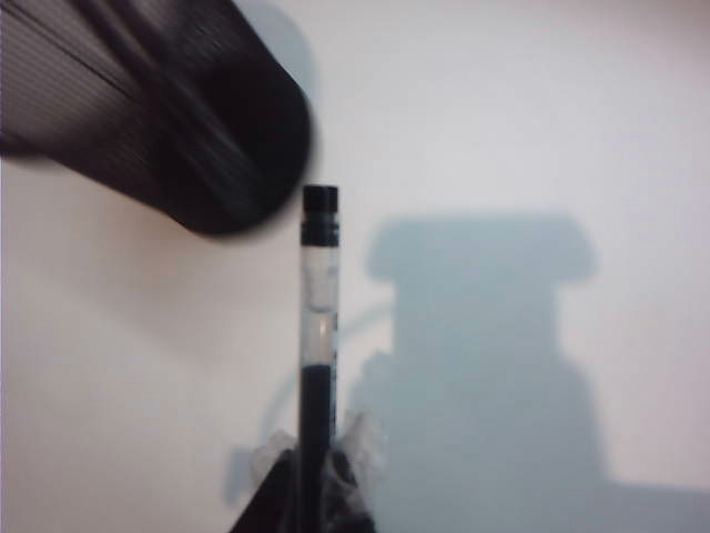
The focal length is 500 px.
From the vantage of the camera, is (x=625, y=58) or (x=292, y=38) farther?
(x=292, y=38)

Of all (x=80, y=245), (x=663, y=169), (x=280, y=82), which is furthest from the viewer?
(x=80, y=245)

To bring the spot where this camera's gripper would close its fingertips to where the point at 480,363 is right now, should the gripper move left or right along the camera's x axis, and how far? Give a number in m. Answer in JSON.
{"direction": "right", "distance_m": 0.054}

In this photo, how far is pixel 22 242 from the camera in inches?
9.77

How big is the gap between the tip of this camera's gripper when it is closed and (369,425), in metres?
0.105

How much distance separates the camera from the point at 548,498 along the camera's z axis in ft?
0.586

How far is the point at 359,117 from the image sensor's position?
0.212 meters

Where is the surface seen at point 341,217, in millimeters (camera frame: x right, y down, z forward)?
(-8, -20, 210)

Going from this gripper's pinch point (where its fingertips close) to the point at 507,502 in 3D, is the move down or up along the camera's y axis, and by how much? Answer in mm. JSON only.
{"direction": "down", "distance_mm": 48}

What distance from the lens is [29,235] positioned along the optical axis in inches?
9.74

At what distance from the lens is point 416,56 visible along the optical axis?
0.684ft

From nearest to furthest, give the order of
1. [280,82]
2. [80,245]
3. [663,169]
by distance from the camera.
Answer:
1. [663,169]
2. [280,82]
3. [80,245]

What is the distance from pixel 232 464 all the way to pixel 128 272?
0.321ft

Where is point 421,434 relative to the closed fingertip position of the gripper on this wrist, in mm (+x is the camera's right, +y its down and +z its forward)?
(32, 27, 96)

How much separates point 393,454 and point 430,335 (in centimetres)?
4.7

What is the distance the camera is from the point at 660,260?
180mm

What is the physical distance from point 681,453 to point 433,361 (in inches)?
3.46

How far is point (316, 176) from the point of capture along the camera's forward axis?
0.214 m

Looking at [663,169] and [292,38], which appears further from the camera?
[292,38]

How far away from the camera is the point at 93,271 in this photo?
23.6cm

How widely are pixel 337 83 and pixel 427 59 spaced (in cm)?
3.9

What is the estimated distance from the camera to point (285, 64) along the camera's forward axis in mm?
222

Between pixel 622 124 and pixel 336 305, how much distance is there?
0.128 metres

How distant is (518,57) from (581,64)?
0.077ft

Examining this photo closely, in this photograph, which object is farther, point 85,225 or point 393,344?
point 85,225

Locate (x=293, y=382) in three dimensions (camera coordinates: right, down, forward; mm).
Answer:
(-28, 48, 207)

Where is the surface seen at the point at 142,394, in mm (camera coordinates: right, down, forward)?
(-96, 57, 223)
